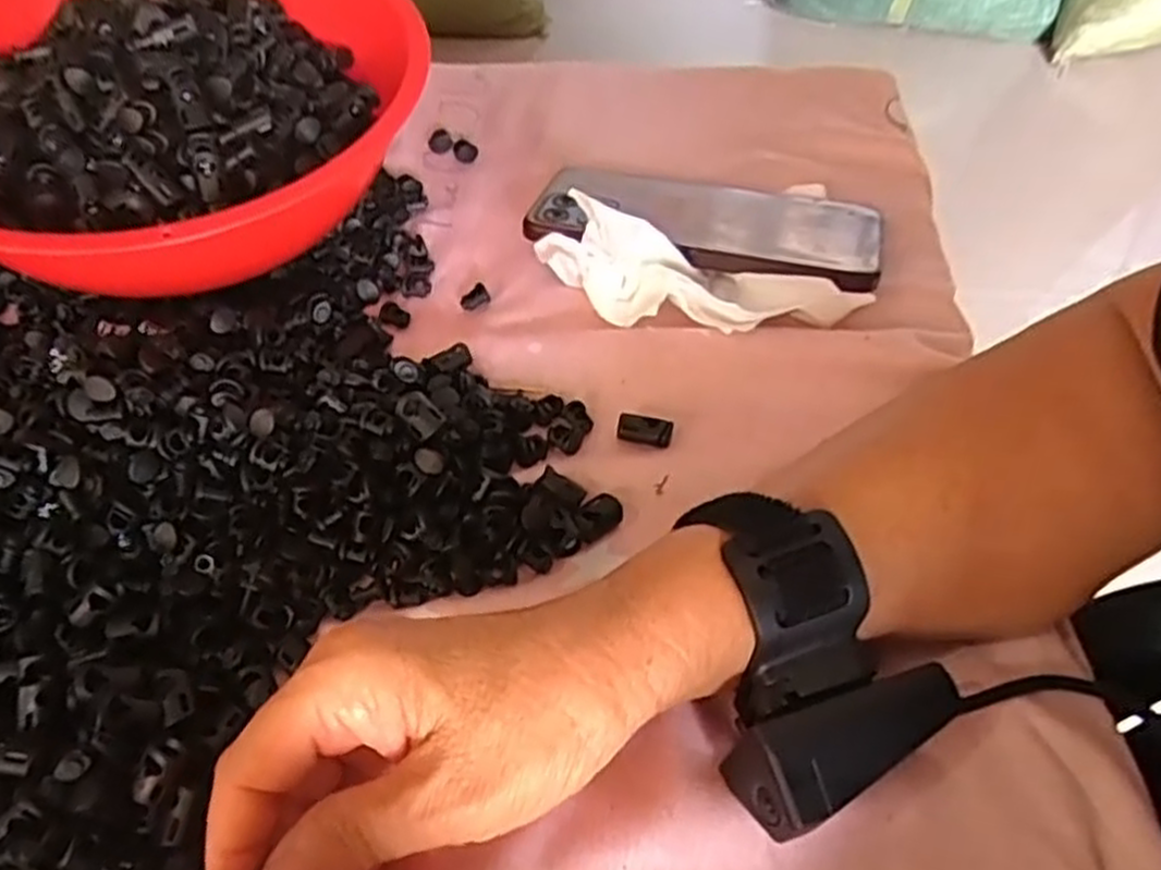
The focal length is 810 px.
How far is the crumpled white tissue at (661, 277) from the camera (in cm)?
35.1
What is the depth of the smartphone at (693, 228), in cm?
39.0
